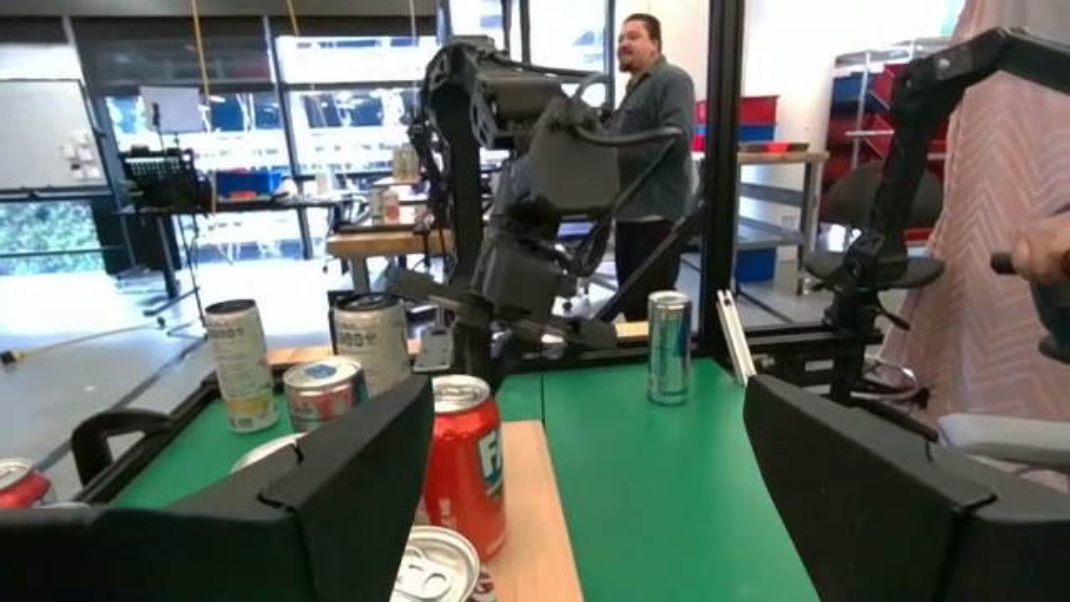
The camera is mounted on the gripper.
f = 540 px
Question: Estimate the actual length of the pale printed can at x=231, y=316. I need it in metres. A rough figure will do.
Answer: 0.16 metres

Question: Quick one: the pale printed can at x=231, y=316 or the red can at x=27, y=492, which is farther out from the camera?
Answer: the pale printed can

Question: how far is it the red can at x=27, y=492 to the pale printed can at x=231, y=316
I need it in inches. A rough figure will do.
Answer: 11 inches

